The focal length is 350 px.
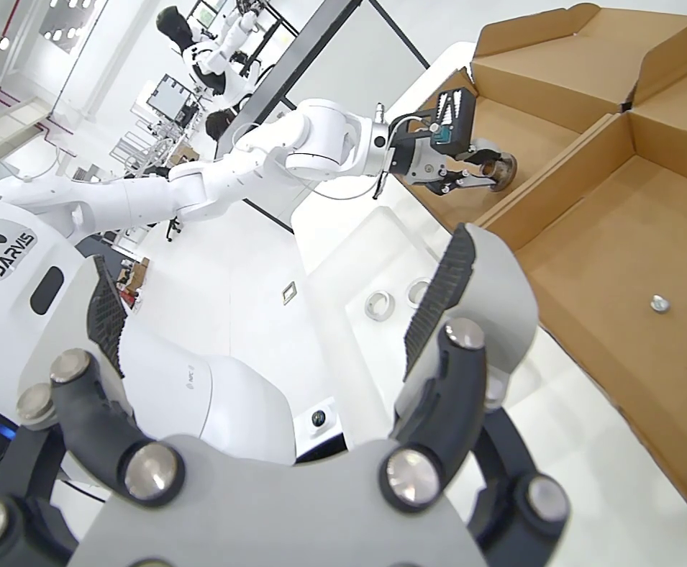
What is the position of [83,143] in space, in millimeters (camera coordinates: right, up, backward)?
(-4124, 2178, -4636)

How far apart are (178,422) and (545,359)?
438 millimetres

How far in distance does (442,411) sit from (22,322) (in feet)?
1.307

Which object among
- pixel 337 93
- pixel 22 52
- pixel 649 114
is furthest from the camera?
pixel 22 52

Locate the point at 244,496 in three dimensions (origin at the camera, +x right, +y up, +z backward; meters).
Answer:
(-0.016, -0.034, -0.057)

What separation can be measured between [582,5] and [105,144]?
610.7 cm

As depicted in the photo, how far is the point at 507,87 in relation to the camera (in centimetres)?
54.8

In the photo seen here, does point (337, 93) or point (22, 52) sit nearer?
point (337, 93)

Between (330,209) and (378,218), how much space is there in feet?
1.049

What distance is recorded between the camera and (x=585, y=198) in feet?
1.428

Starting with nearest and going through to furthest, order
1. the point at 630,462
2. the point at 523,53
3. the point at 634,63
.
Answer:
the point at 630,462 → the point at 634,63 → the point at 523,53

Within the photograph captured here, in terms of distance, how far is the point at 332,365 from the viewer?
51.7 centimetres

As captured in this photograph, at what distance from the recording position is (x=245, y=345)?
2196 mm

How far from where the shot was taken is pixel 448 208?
57.4cm

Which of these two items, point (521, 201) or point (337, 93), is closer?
point (521, 201)

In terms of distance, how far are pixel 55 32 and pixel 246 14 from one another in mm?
4672

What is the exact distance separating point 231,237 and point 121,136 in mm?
3212

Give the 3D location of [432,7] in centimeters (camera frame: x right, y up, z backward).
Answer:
(72.5, 217.8, -254.2)

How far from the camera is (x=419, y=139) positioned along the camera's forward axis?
442 mm

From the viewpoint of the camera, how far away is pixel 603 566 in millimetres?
303

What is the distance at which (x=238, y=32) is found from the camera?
144.9 cm

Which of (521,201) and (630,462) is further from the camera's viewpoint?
(521,201)

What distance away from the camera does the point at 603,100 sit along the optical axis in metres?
0.396
